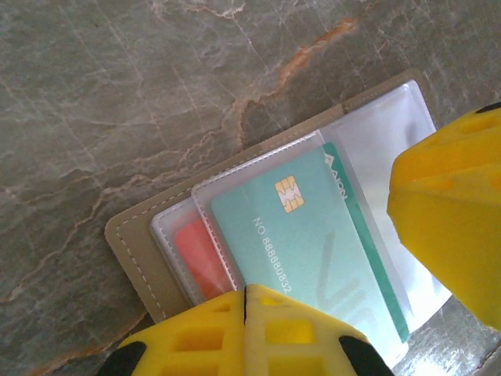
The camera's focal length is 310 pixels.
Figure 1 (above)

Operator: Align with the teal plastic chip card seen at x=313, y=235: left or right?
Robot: Right, judging by the image.
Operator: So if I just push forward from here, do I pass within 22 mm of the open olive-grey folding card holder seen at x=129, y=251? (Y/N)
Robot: N
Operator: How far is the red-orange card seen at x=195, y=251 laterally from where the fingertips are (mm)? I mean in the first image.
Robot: Approximately 17 mm left.
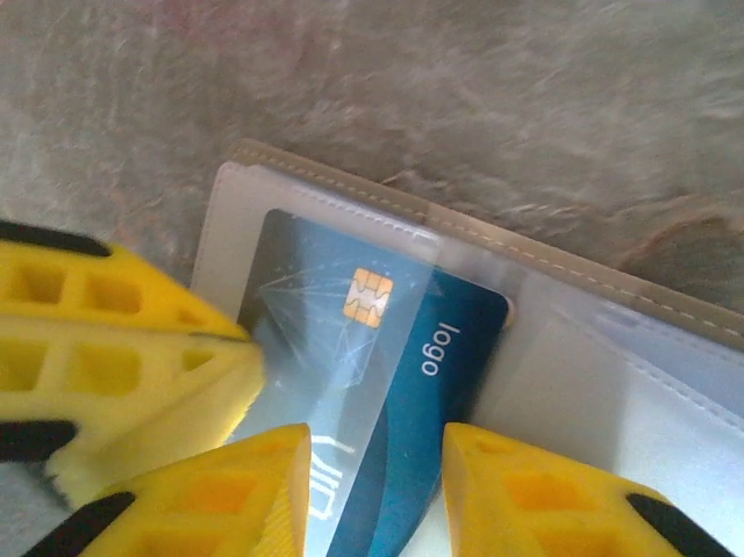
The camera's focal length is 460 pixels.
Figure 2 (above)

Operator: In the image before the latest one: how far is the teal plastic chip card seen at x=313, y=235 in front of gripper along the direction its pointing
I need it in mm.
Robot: 21 mm from the fingertips.
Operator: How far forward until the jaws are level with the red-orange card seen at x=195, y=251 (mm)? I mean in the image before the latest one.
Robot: Approx. 6 mm.
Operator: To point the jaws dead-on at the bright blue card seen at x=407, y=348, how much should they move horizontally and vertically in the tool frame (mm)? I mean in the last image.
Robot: Needs 6 mm right and 18 mm up to point at the bright blue card seen at x=407, y=348.
